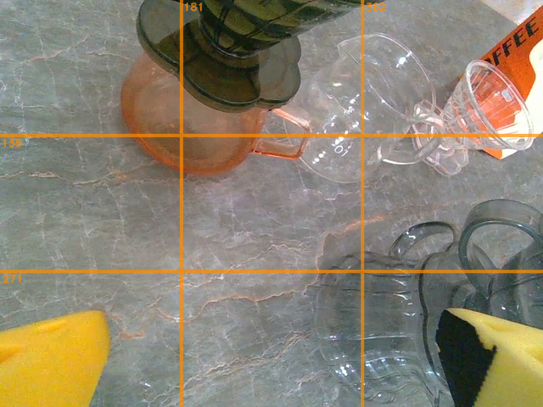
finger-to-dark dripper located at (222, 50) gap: 13.7 cm
